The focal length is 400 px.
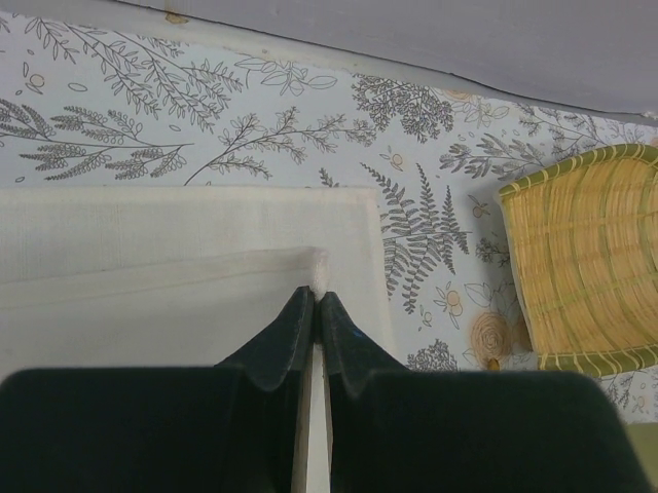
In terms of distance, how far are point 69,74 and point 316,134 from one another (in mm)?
130

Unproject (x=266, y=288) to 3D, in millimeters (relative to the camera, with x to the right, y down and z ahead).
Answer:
(-29, 20, 213)

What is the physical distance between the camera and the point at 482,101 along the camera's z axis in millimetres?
302

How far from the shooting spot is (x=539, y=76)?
0.319 m

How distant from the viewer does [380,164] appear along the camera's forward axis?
0.260 meters

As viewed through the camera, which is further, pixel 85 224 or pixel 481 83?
pixel 481 83

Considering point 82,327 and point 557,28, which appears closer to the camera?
point 82,327

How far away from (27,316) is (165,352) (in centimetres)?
6.0

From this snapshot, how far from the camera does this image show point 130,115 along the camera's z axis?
202mm

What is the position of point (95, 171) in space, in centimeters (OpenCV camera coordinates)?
(-10.9, -3.8, 19.3)

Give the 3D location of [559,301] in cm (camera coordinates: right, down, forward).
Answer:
(16.8, 3.6, 28.1)

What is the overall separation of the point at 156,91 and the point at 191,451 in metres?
0.216

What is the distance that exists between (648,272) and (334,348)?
0.374 m

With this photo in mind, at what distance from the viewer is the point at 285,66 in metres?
0.240

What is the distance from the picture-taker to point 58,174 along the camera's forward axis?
18.7cm

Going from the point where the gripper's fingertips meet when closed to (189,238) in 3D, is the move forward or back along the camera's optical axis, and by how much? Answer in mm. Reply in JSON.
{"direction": "forward", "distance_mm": 58}

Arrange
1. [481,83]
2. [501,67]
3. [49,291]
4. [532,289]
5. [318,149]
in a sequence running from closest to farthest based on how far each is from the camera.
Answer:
1. [49,291]
2. [318,149]
3. [532,289]
4. [501,67]
5. [481,83]

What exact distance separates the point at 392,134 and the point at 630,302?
24.8 centimetres

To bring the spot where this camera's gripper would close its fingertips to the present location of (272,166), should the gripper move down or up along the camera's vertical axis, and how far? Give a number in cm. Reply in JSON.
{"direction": "up", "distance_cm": 6.5}

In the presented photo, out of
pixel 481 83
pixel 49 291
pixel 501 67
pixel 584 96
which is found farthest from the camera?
pixel 584 96

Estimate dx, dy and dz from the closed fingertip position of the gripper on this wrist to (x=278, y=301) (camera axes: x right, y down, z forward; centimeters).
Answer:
(-2.1, 0.9, 6.3)

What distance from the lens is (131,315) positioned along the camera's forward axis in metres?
0.186

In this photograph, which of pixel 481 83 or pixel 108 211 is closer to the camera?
pixel 108 211

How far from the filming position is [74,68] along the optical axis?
19.5 centimetres

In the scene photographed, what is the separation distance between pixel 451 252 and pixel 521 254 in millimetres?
44

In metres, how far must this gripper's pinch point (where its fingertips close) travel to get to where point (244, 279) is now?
0.072

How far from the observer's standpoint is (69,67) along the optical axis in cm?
19.4
